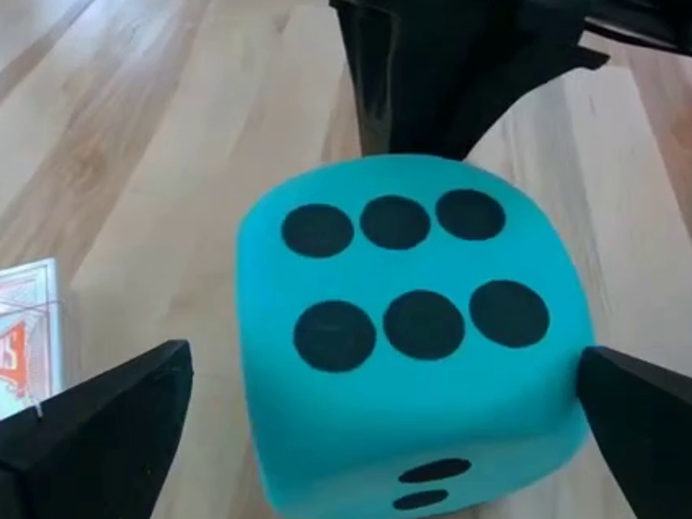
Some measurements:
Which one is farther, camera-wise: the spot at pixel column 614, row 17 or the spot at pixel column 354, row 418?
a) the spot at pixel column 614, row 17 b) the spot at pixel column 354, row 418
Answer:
a
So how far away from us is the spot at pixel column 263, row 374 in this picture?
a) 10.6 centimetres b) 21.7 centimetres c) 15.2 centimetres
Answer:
a
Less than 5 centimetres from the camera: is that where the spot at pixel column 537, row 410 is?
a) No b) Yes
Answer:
a
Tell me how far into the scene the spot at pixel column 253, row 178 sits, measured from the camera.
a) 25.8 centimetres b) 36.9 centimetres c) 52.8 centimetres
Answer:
a
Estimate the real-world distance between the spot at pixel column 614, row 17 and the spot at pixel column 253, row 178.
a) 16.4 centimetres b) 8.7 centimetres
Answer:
a
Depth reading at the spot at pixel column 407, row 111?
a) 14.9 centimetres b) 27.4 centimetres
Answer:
a
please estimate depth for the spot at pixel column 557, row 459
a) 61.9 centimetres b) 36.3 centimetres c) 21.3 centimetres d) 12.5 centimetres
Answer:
d
